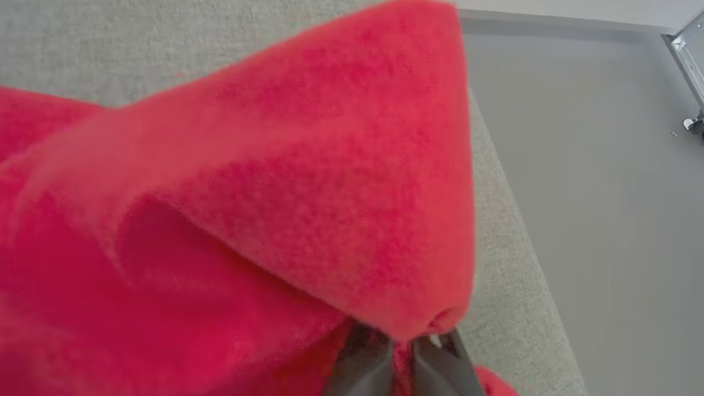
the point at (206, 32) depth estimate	21.9 cm.
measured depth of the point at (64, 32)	20.0 cm.
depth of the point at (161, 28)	21.5 cm.
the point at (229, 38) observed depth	22.0 cm.
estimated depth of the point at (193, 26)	21.9 cm.
